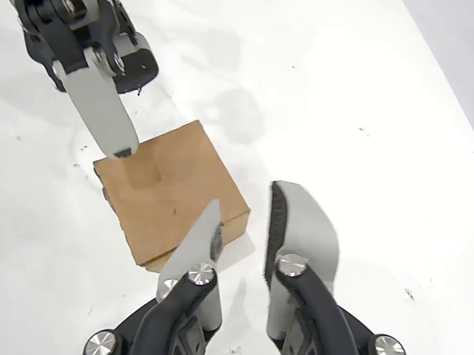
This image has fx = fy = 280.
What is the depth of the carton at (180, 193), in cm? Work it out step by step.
Real size ~ 7.7 cm
Edges: (119, 220), (228, 173)
Size in the image = sqrt((228 - 119)**2 + (220 - 173)**2) = 119 px
Depth = focal length * real size / size in the image = 280 * 7.7 / 119 = 18.1 cm
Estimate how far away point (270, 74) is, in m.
0.323
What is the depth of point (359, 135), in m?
0.301
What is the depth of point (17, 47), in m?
0.326
